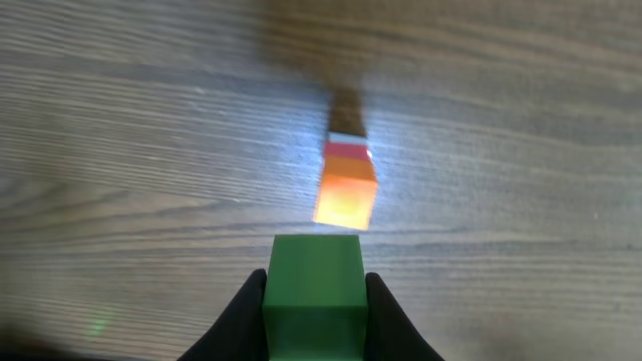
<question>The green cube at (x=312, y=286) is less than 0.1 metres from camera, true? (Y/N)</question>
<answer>Y</answer>
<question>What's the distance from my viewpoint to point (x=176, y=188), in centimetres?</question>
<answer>24.5 centimetres</answer>
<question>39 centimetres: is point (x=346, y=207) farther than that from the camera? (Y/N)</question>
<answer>N</answer>
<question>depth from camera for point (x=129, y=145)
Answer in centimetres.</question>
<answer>23.2 centimetres</answer>
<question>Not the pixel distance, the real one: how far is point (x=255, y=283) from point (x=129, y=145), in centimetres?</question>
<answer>19.3 centimetres</answer>
